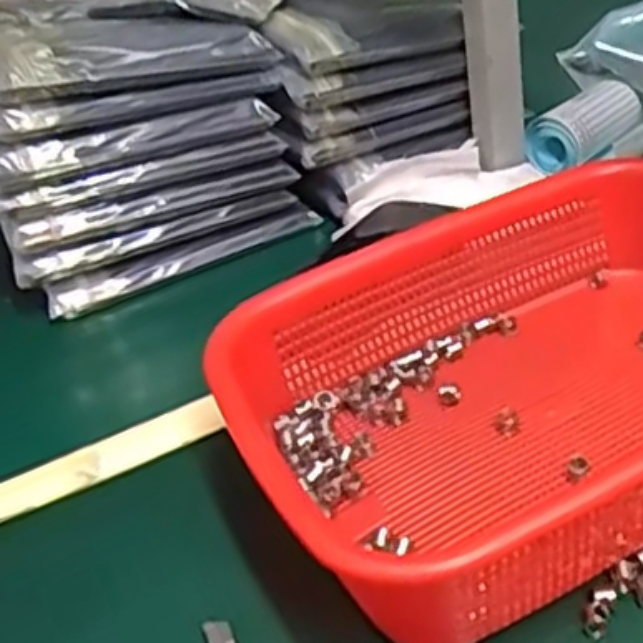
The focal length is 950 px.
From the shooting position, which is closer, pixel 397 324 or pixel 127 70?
pixel 397 324

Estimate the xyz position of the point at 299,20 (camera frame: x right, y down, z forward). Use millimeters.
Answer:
(-17, -226, 703)

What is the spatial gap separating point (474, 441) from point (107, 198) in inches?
12.45

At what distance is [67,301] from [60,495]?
0.18 metres

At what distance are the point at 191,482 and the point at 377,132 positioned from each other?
1.030 feet

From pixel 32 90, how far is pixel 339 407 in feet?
0.94

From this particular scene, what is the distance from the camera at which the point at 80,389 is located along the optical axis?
2.296ft

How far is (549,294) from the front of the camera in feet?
1.83

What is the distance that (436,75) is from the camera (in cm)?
70.3

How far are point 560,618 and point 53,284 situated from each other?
41.0cm

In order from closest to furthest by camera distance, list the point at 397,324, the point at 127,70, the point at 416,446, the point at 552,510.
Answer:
the point at 552,510 < the point at 416,446 < the point at 397,324 < the point at 127,70

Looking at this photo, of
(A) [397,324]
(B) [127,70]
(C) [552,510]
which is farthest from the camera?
(B) [127,70]

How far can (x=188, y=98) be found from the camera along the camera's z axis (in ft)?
2.16

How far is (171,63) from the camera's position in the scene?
652 millimetres

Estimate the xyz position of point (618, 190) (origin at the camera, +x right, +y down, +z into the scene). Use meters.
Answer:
(0.172, -0.075, 0.531)

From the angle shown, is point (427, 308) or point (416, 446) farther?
point (427, 308)

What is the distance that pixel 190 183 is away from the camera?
67.5 cm

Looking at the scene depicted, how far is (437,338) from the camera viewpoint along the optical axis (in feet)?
1.78

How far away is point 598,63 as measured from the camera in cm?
90.3

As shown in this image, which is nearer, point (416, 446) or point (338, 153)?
point (416, 446)

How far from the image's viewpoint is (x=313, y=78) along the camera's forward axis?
651mm

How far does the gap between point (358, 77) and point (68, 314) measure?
25.3 cm

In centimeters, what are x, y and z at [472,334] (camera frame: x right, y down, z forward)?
(8.6, 0.7, 54.2)
